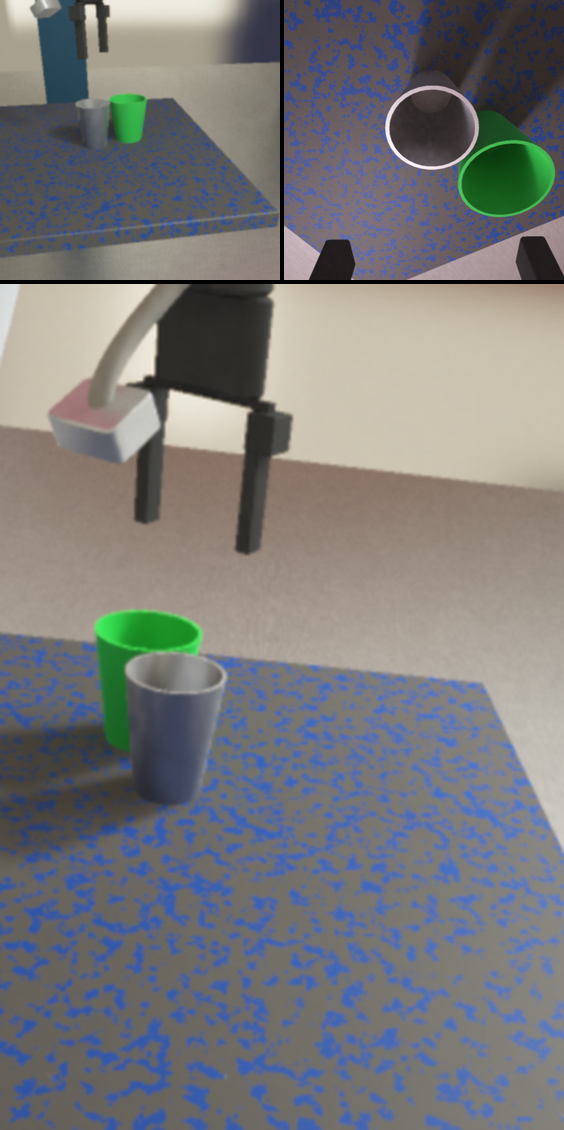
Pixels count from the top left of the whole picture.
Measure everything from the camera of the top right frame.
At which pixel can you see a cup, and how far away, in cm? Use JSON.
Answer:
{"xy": [432, 122], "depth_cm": 27.3}

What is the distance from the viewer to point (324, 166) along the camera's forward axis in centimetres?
33.5

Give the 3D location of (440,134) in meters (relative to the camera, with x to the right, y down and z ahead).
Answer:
(0.016, -0.005, 0.251)

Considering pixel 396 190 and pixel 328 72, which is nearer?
pixel 328 72

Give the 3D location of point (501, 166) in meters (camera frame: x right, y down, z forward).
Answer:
(0.091, 0.031, 0.290)

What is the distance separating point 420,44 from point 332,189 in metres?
0.230

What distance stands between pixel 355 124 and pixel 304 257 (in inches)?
59.06

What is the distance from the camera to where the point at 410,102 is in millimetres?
278

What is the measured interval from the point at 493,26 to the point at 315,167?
277mm

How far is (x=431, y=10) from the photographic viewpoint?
0.244 metres

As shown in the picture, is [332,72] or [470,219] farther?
[470,219]

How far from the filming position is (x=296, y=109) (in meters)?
0.297

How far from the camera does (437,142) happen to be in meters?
0.242

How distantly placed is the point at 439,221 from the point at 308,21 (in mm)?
308

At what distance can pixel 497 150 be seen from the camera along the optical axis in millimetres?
312

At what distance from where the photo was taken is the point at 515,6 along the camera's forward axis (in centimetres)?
24.1

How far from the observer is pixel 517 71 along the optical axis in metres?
0.271
